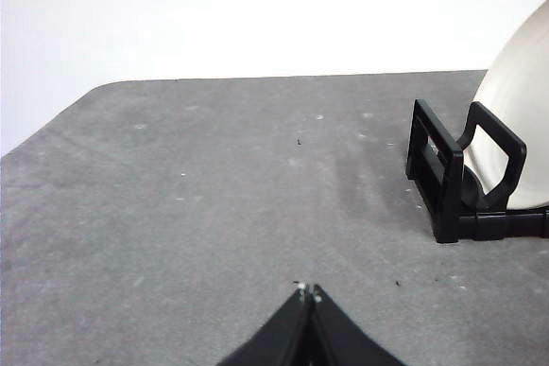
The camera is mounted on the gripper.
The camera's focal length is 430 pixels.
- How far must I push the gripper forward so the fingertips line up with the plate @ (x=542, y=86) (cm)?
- 29 centimeters
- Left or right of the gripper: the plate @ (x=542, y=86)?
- right
